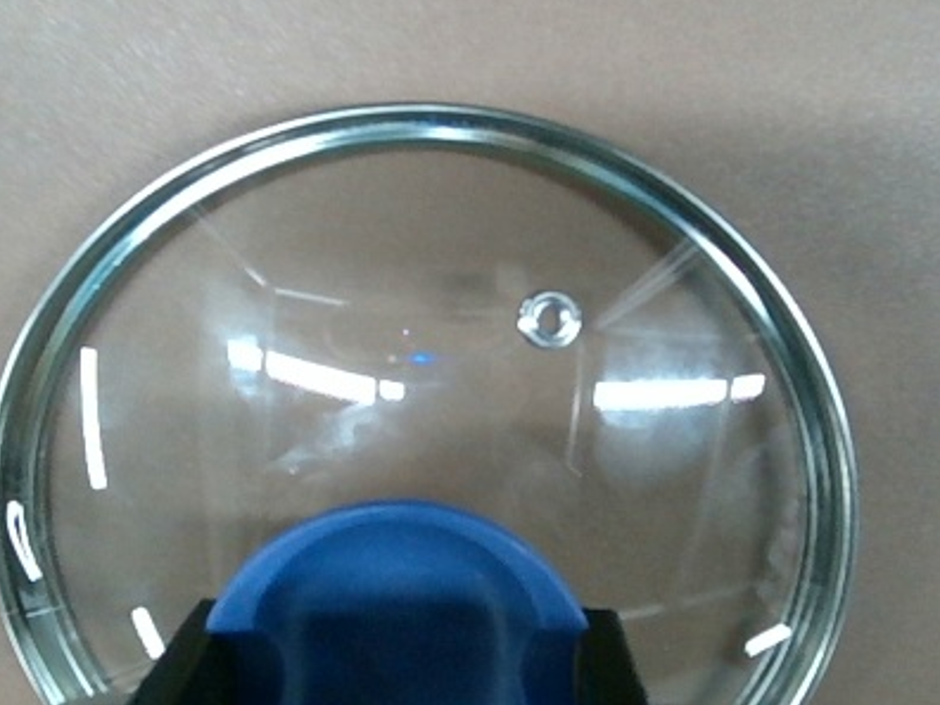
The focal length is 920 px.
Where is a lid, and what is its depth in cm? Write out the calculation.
Position in the image: (447, 305)
Edges: (0, 387), (848, 447)
Size in the image = sqrt((848 - 0)**2 + (447 - 387)**2) = 850 px
Physical size ~ 17.2 cm
Depth = focal length * physical size / size in the image = 920 * 17.2 / 850 = 18.6 cm
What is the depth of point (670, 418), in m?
0.189
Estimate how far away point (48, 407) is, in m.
0.186
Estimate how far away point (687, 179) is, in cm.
18.0
